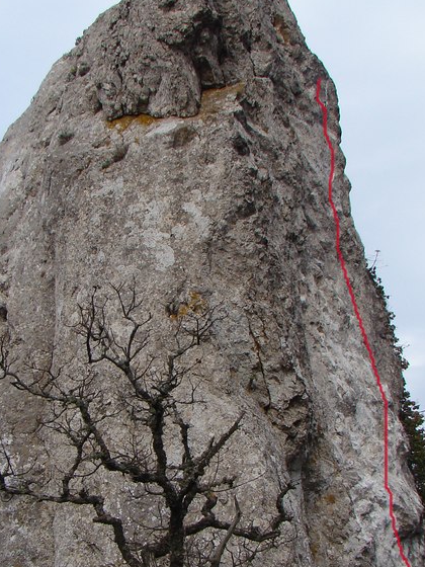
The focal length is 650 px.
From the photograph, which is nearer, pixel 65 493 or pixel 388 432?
pixel 65 493

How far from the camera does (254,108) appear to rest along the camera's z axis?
14.7 m

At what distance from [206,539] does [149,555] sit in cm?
192

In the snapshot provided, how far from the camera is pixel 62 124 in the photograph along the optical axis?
14.8 meters

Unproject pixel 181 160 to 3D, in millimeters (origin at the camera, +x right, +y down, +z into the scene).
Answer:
(-579, -2203, 12135)

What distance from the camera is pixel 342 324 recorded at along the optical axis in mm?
13548

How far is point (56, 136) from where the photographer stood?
15.1m

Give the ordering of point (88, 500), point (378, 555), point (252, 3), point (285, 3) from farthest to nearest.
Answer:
point (285, 3), point (252, 3), point (378, 555), point (88, 500)

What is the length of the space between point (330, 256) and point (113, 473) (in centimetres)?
790

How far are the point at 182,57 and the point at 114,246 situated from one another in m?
4.85

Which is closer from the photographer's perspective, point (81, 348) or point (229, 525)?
point (229, 525)

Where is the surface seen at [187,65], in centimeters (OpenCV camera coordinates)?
(-53, -440, 1386)

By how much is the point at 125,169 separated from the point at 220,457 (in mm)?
6247

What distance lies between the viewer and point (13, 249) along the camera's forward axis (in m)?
14.1

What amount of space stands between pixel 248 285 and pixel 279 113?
264 inches

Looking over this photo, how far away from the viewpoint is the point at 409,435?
48.1 feet

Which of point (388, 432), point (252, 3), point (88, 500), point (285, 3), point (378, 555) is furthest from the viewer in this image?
point (285, 3)

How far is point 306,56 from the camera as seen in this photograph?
19.0 metres

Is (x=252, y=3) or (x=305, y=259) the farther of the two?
(x=252, y=3)

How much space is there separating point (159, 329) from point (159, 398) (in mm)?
4020

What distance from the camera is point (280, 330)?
34.8 feet

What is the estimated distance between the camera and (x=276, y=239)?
12.2 metres

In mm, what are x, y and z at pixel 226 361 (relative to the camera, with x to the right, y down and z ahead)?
(202, 1190, 9734)
